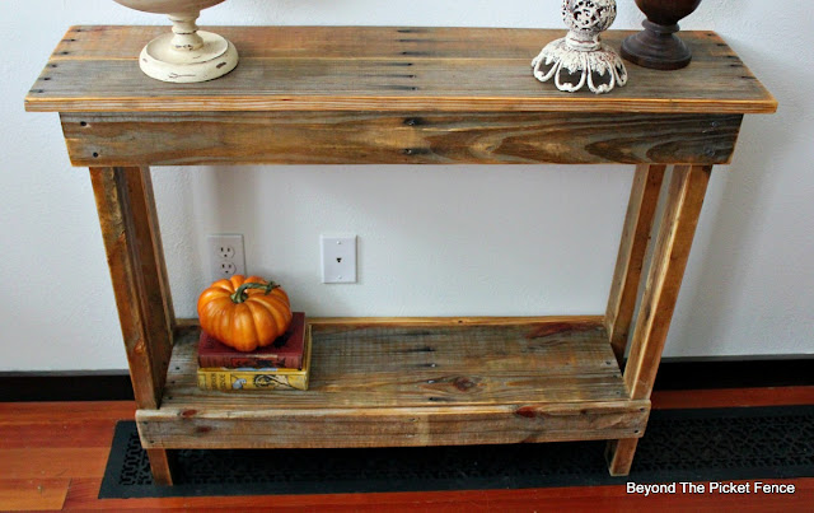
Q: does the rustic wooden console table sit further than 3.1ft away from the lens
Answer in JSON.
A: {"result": true}
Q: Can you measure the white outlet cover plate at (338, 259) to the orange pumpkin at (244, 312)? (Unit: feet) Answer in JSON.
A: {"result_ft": 0.8}
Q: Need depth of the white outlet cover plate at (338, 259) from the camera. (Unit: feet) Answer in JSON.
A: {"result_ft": 8.5}
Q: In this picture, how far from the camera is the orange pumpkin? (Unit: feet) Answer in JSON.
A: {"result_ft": 8.0}
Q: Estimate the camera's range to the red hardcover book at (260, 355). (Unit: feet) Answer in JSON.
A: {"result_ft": 8.1}
